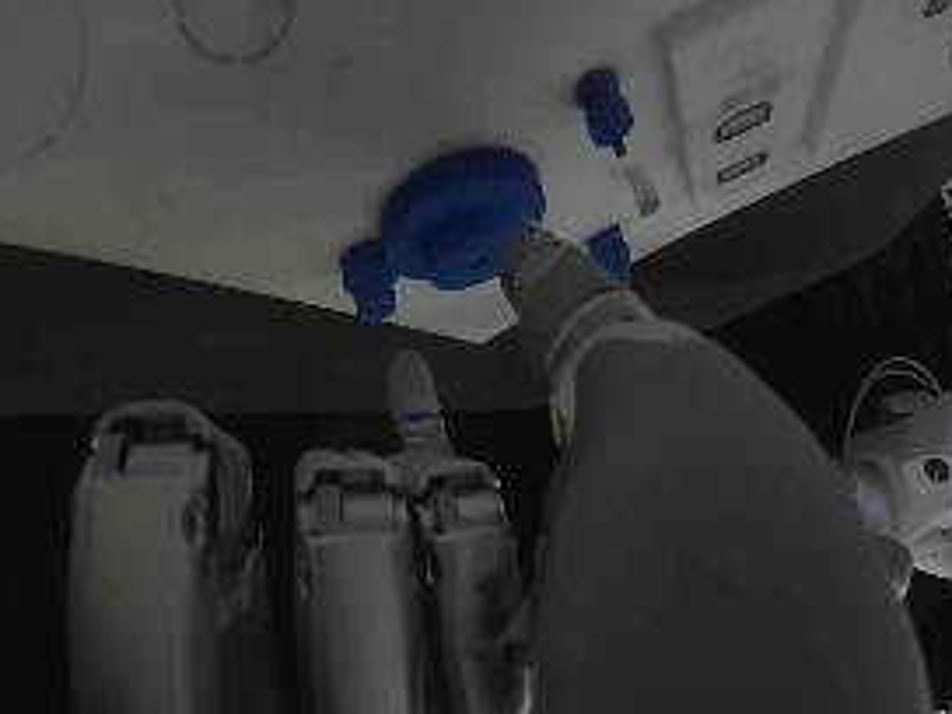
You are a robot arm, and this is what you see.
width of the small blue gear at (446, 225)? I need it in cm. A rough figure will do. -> about 6 cm
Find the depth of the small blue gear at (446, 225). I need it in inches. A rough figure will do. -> about 6 in
